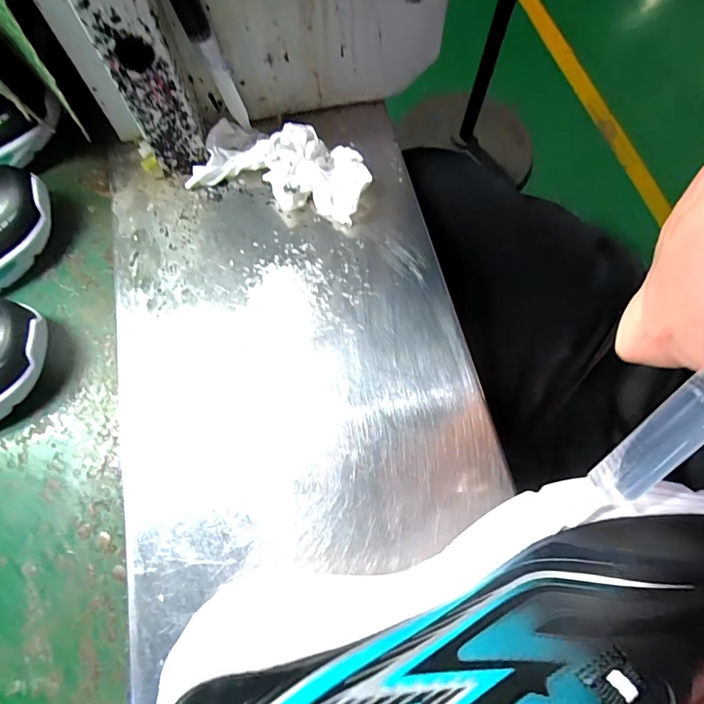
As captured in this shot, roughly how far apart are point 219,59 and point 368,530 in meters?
0.32

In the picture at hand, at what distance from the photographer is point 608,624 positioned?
14.4 cm

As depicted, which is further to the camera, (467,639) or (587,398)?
(587,398)

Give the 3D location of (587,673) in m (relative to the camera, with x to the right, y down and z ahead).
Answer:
(0.073, 0.100, 0.134)

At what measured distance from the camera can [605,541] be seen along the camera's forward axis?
0.542 feet

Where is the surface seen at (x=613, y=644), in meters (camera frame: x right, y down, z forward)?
(0.085, 0.095, 0.139)

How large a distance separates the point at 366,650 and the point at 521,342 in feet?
1.03

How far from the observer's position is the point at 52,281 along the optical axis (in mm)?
339

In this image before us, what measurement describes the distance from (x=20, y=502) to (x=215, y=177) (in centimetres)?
26.9

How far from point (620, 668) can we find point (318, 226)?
0.30 metres

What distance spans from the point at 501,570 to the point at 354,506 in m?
0.11

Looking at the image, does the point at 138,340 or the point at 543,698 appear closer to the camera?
the point at 543,698

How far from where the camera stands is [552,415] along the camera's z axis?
16.71 inches

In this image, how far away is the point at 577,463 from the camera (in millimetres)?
425

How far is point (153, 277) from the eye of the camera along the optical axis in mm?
312

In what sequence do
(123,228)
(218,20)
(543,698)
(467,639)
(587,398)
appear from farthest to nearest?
(587,398), (123,228), (218,20), (467,639), (543,698)

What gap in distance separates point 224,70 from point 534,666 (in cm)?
37.0

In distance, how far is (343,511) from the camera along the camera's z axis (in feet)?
0.85

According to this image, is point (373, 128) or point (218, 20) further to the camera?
point (373, 128)

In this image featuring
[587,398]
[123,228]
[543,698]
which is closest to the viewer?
[543,698]

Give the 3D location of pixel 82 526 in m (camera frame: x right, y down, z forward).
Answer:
(-0.179, 0.115, 0.284)

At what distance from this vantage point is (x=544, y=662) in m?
0.14

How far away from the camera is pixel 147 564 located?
251 mm
